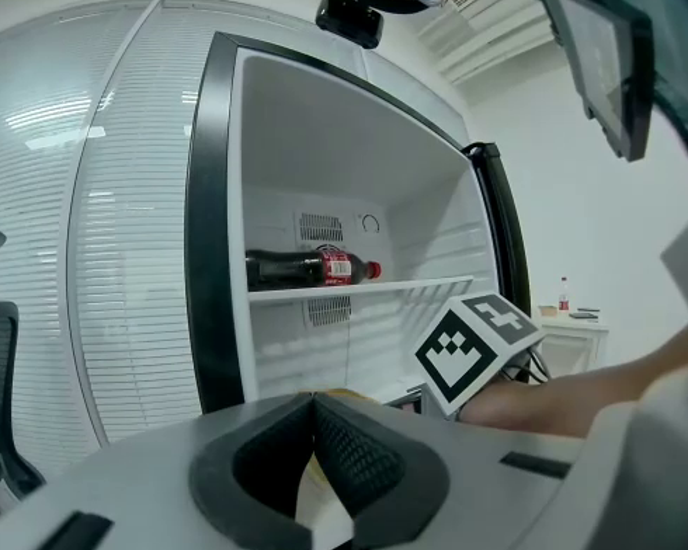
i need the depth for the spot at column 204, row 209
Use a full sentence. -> The camera sees the spot at column 204, row 209 at a depth of 0.089 meters.
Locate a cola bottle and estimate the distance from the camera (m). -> column 308, row 268, 0.271 meters
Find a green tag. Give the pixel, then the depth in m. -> This image doesn't seem to have a green tag in it.
